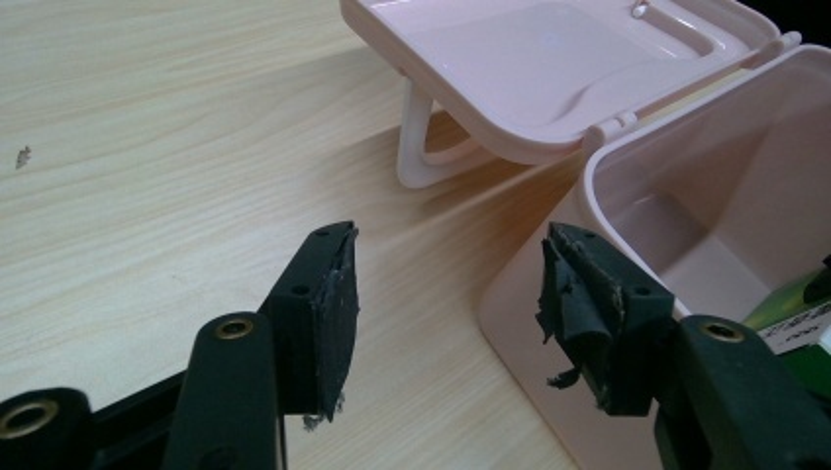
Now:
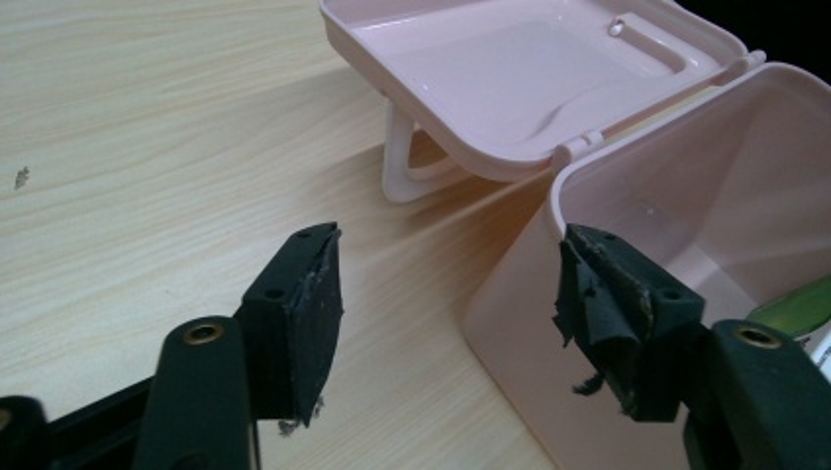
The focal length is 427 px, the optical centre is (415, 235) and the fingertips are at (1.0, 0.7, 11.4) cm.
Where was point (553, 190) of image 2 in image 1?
[586, 173]
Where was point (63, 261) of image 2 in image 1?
[67, 244]
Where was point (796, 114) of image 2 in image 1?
[830, 99]
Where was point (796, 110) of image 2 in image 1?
[830, 95]
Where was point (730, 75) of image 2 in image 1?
[762, 57]
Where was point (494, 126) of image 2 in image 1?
[517, 107]
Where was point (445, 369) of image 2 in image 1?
[460, 359]
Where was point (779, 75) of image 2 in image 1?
[814, 58]
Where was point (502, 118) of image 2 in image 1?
[525, 100]
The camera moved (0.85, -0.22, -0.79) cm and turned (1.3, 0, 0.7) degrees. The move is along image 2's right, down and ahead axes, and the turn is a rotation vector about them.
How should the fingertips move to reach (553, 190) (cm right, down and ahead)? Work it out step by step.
In image 1: (586, 173)
Lens distortion: small
Corrected for the turn = (586, 173) rotated by (-1.3, 0, -0.7) degrees = (585, 181)
Disparity in x = 585 - 553 = 32 px
Pixels from centre = 585 - 415 = 170 px
Depth = (focal length * move right - pixels from centre * move ahead) / disparity = (427 * 0.85 - 170 * (-0.79)) / 32 = (362.95 - (-134.3)) / 32 = 497.25 / 32 = 15.5 cm
Right of the camera = (x - centre x) * depth / focal length = (553 - 415) * 15.5 / 427 = 5.0 cm
Down from the camera = (y - centre y) * depth / focal length = (190 - 235) * 15.5 / 427 = -1.6 cm
Offset = (right, down, depth) - fingertips = (5.0, -1.6, 15.5) - (1.0, 0.7, 11.4) = (4.0, -2.3, 4.1) cm
Between the fingers? no
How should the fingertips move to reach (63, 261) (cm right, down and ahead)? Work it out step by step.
In image 1: (67, 244)
Lens distortion: small
Corrected for the turn = (67, 244) rotated by (-1.3, 0, -0.7) degrees = (67, 258)
Disparity in x = 67 - 63 = 4 px, too small to triangulate
Depth by eye ~ 22.7 cm
Right of the camera ~ -18.9 cm
Down from the camera ~ 1.4 cm
Offset = (right, down, depth) - fingertips = (-18.9, 1.4, 22.7) - (1.0, 0.7, 11.4) = (-19.9, 0.7, 11.3) cm
Between the fingers? no
